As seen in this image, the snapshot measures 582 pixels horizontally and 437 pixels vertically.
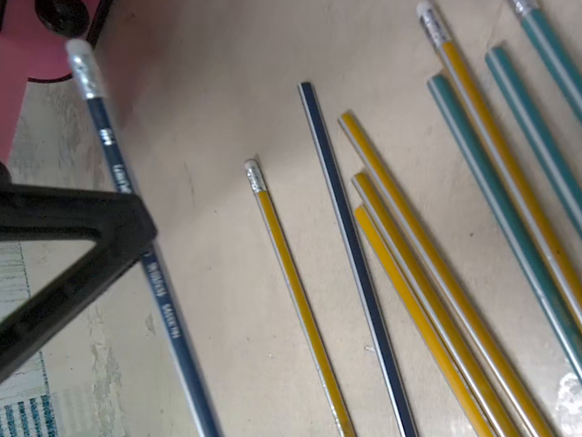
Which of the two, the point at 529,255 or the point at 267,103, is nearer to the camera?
the point at 529,255

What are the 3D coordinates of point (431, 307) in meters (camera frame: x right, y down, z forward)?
(0.058, 0.034, 0.167)

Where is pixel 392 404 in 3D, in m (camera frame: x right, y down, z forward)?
(0.046, 0.080, 0.185)

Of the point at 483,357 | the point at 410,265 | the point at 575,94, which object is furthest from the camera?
the point at 410,265

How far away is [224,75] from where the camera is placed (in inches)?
11.33

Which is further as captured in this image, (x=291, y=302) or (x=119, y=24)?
(x=119, y=24)

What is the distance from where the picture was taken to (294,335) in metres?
0.25

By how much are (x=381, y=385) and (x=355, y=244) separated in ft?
0.21

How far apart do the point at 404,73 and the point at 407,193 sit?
0.05m

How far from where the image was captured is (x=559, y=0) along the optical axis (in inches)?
5.19

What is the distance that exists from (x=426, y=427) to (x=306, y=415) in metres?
0.09

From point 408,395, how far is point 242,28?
0.681 ft

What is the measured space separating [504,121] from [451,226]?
1.66 inches

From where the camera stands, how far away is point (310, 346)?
228mm

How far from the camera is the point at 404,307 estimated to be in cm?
18.5

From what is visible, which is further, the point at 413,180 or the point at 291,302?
the point at 291,302

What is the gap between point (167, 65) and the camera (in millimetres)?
342

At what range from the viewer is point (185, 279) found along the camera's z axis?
0.34m

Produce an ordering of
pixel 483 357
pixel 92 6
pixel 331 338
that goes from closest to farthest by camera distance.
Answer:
pixel 483 357, pixel 331 338, pixel 92 6

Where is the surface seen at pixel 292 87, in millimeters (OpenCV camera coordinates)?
(4, -62, 238)

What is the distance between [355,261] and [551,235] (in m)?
0.09

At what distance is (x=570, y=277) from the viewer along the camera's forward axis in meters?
0.12

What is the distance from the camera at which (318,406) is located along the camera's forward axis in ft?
0.77
